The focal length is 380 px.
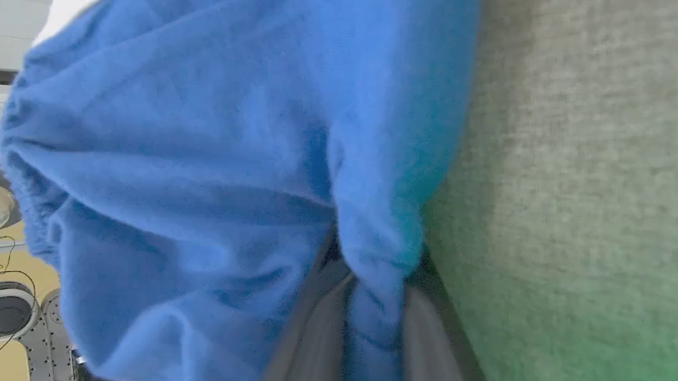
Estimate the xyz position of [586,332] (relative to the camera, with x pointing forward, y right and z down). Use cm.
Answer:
(6.5, 4.4, 2.6)

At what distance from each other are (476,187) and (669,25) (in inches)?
1.52

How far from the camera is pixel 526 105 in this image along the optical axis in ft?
0.203

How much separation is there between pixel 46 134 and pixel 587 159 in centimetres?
14.1

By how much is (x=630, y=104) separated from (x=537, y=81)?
0.014m

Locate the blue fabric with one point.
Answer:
[231, 120]

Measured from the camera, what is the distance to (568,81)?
0.187 feet

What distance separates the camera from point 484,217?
74 mm

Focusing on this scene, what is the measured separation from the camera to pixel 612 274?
0.059 m

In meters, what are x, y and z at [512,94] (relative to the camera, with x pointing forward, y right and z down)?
(0.062, 0.030, -0.016)

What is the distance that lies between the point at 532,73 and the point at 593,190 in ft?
0.072

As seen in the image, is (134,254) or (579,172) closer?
(579,172)

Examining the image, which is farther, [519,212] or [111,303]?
[111,303]

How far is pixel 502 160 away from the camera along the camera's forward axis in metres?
0.067

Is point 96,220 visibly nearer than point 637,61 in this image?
No

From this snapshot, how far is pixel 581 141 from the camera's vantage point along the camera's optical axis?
58mm

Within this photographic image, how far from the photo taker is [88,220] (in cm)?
11.3

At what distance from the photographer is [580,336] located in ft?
0.216
